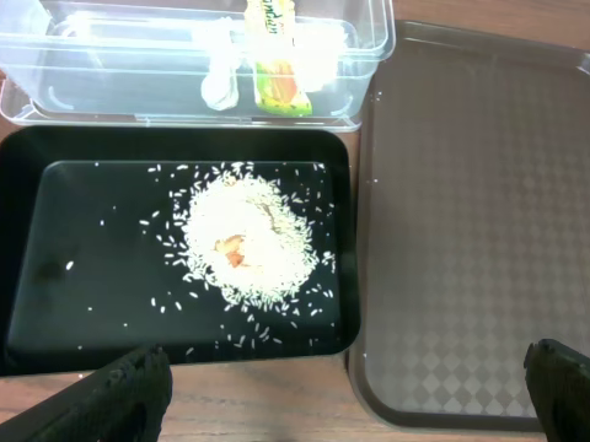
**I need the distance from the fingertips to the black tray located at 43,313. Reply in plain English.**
Something like 30.7 cm.

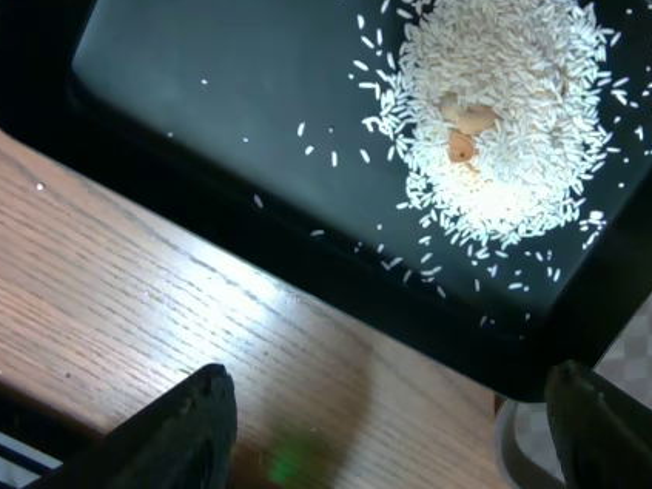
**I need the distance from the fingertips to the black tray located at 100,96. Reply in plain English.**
Something like 19.4 cm.

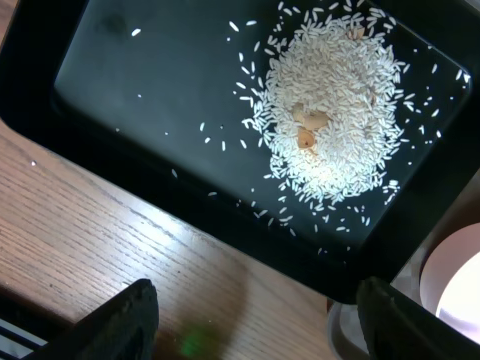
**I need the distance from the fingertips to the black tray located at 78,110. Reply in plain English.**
Something like 19.0 cm.

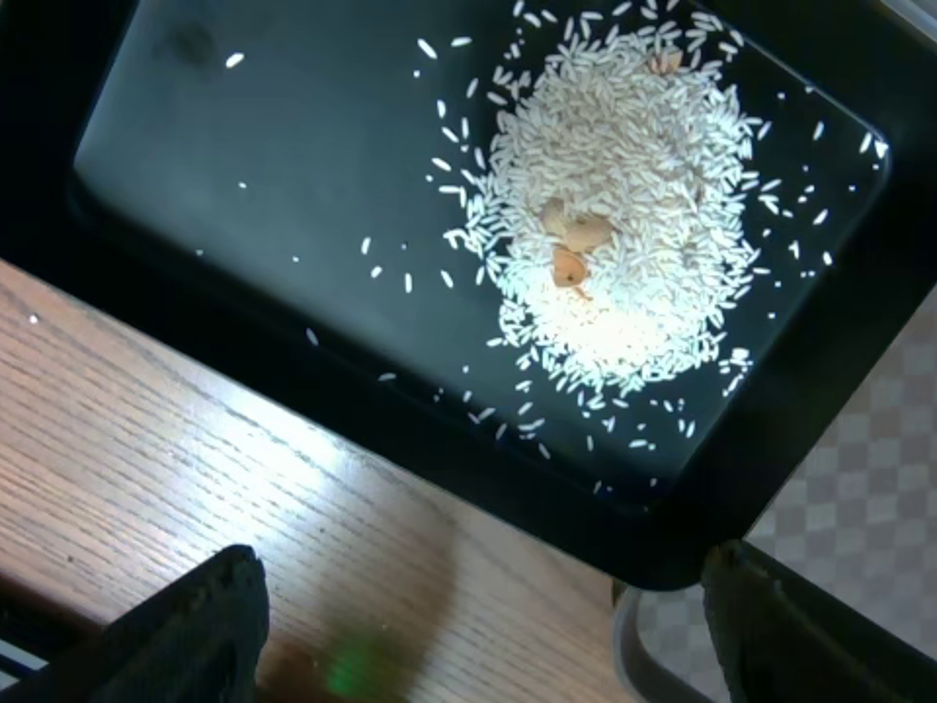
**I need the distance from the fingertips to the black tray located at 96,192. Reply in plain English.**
Something like 19.8 cm.

